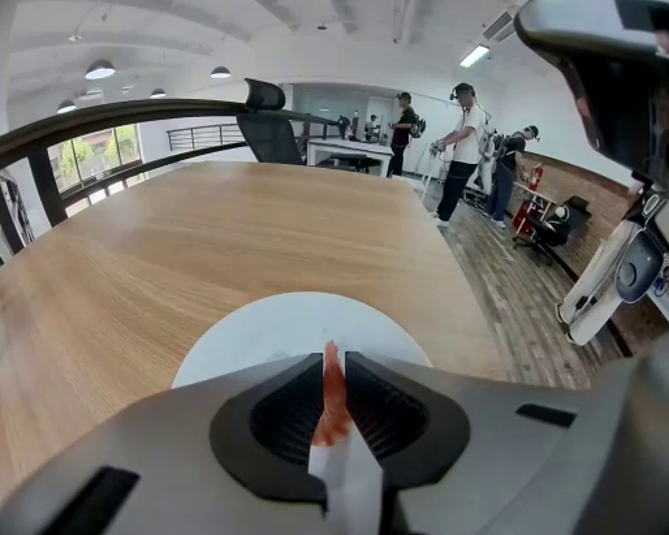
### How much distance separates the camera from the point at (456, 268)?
About 0.230 metres.

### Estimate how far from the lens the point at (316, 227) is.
Somewhere near 0.281 metres.

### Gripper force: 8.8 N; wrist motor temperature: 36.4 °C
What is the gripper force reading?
8.8 N

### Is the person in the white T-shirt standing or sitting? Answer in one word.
Standing

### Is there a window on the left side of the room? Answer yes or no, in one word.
Yes

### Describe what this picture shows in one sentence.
A gripper holds a small reddish-orange object over a white plate on a wooden table, with several people standing in a large white room behind it.

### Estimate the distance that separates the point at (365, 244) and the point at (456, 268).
roughly 0.123 metres

